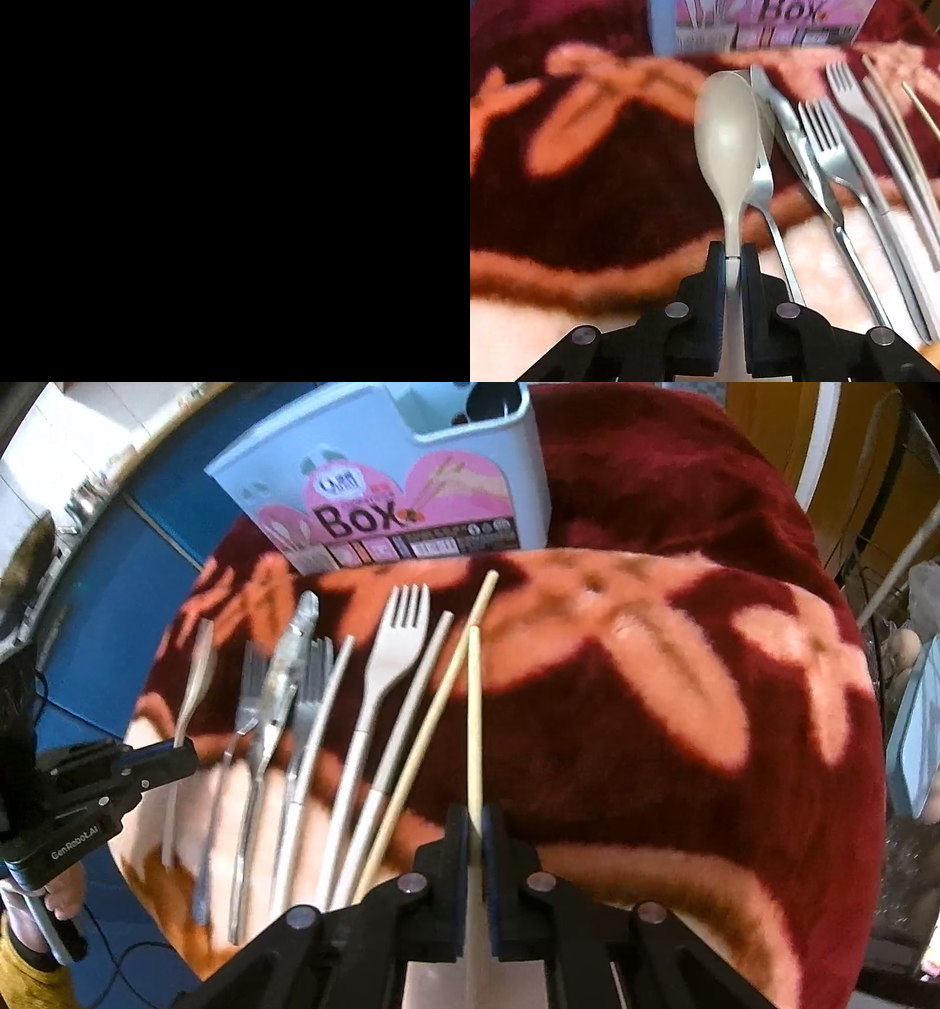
closest to lens, the knife at (x=785, y=117) or the beige spoon at (x=726, y=137) ... the beige spoon
the beige spoon at (x=726, y=137) ↔ the beige fork at (x=849, y=93) distance ... 12 centimeters
point (x=697, y=10)–point (x=574, y=240) distance ... 15 centimeters
the knife at (x=785, y=117) → the blanket at (x=556, y=142) length ... 14 centimeters
nearest pick (the blanket at (x=556, y=142), the beige fork at (x=849, y=93)) ... the blanket
